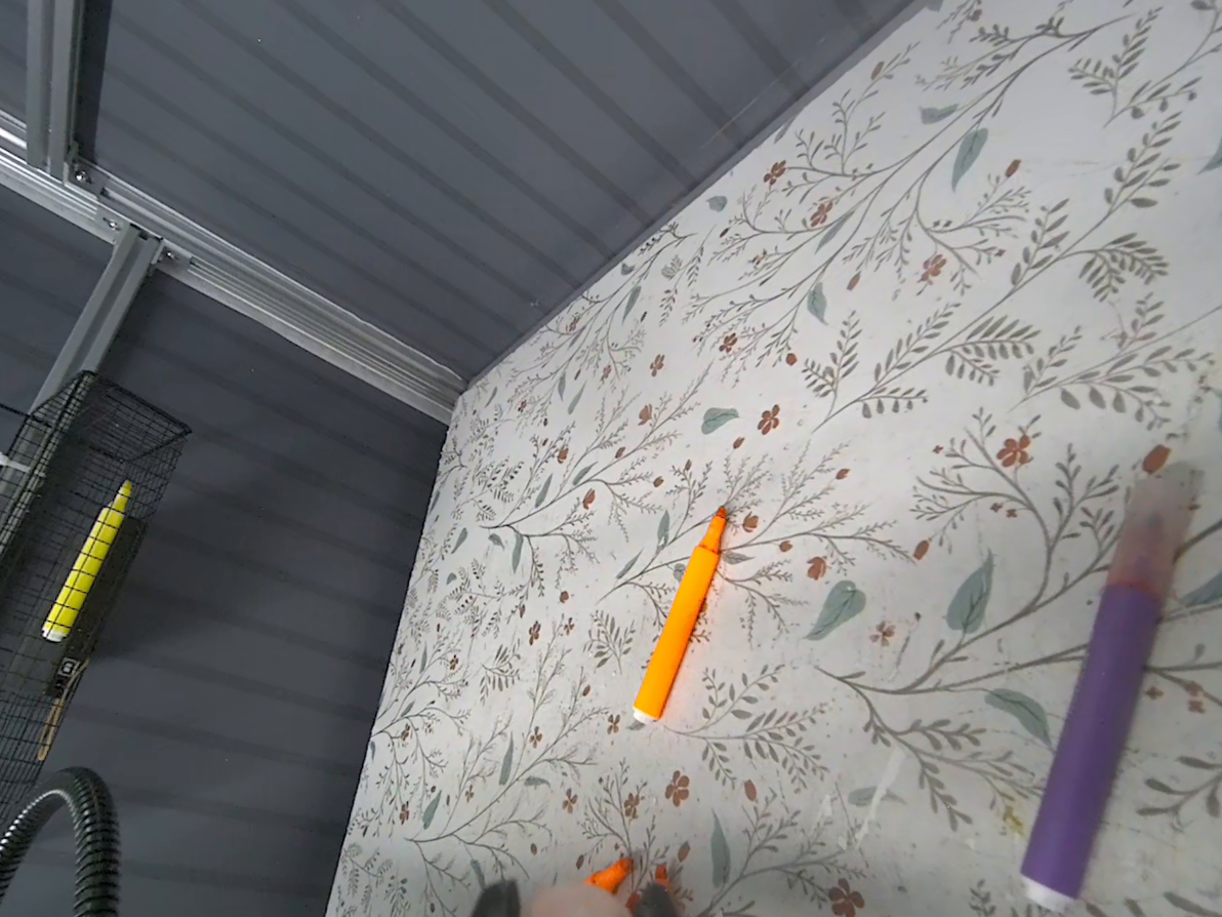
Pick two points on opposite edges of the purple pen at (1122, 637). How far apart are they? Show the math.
Real size ≈ 13.6 cm
Endpoints: (1043, 905), (1170, 478)
Size in the image = √((1170 − 1043)² + (905 − 478)²) = 445 px
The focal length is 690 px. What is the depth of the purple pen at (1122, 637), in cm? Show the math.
Distance from the camera = focal length × real size / size in the image = 690 × 13.6 / 445 = 21.1 cm
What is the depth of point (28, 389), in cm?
64.9
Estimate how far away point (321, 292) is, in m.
0.818
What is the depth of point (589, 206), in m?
0.649
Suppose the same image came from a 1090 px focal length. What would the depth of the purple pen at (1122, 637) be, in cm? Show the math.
Distance from the camera = focal length × real size / size in the image = 1090 × 13.6 / 445 = 33.3 cm
